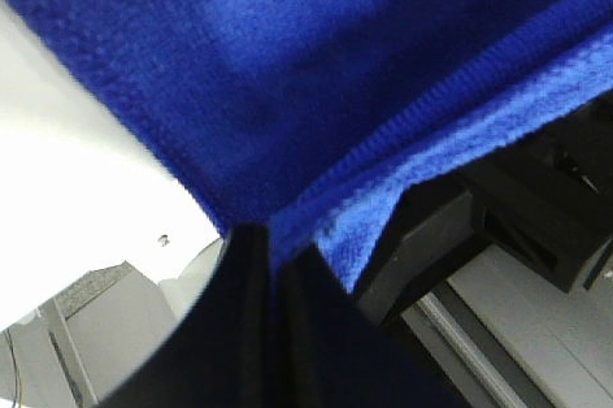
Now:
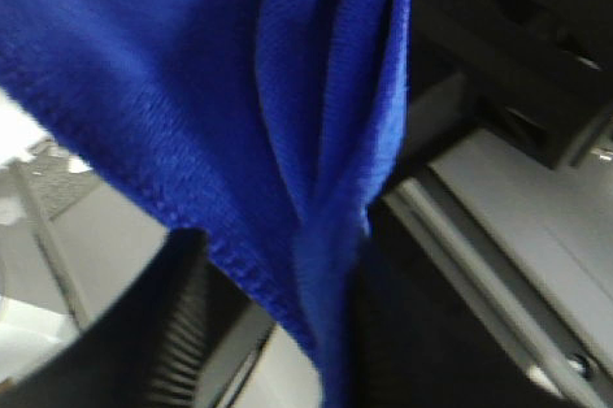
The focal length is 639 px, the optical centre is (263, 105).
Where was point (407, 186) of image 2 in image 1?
[425, 301]
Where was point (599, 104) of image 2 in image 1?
[607, 230]
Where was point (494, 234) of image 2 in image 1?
[512, 351]
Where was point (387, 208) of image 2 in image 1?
[405, 324]
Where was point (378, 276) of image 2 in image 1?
on the gripper
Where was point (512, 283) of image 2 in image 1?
[533, 404]
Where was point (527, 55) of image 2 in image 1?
[533, 178]
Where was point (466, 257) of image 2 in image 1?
[486, 375]
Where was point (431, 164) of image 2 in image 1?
[446, 277]
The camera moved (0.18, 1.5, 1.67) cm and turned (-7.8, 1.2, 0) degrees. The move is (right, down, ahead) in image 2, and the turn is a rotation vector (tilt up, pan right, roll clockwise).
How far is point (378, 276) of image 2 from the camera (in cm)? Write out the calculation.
Same point in image 1: it moves with the camera, so can't triangulate
Estimated depth ≈ 9.6 cm
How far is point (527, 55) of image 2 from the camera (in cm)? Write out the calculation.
Same point in image 1: (533, 178)
Lens distortion: small
Corrected for the turn = (533, 178) rotated by (7.8, -1.2, 0) degrees = (516, 90)
Shift in y = 90 - 55 = 35 px
Pixels from centre = 90 - 105 = -15 px
Depth = (focal length · move down - pixels from centre · move ahead) / shift = (639 · 1.5 - (-15) · 1.67) / 35 = (958.5 - (-25.05)) / 35 = 983.55 / 35 = 28.1 cm
